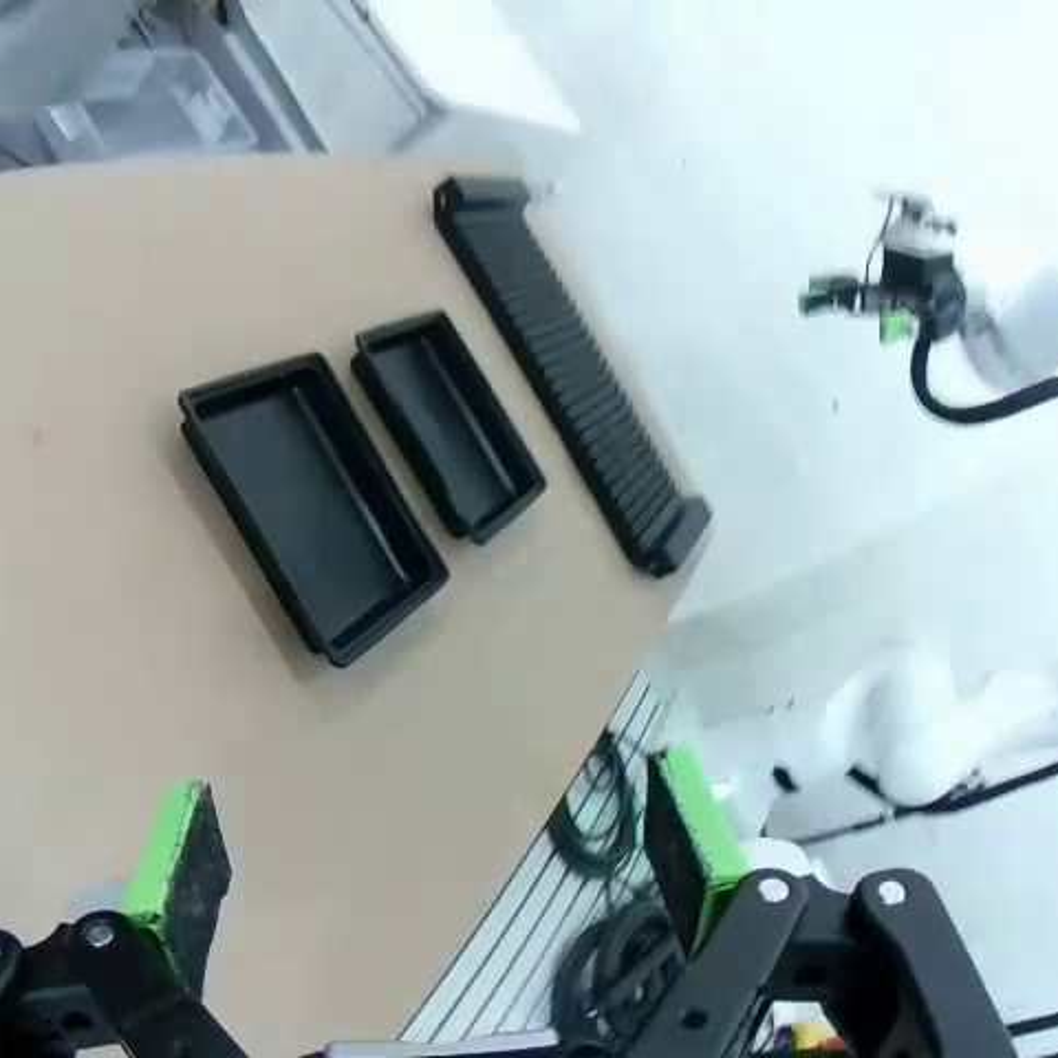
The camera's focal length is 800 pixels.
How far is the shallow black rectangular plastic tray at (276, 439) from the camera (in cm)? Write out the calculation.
Real size ≈ 18.7 cm
Opposite edges: (242, 376), (389, 630)
Size in pixels = √((389 − 242)² + (630 − 376)²) = 293 px
Depth = focal length × real size ÷ size in pixels = 800 × 18.7 ÷ 293 = 51.1 cm
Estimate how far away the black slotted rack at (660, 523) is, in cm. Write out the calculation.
Real size ≈ 47.3 cm
Opposite edges: (464, 178), (684, 560)
Size in pixels = √((684 − 464)² + (560 − 178)²) = 441 px
Depth = focal length × real size ÷ size in pixels = 800 × 47.3 ÷ 441 = 85.8 cm
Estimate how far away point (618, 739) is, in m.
0.932
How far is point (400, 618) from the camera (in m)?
0.517
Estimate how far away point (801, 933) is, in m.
0.089
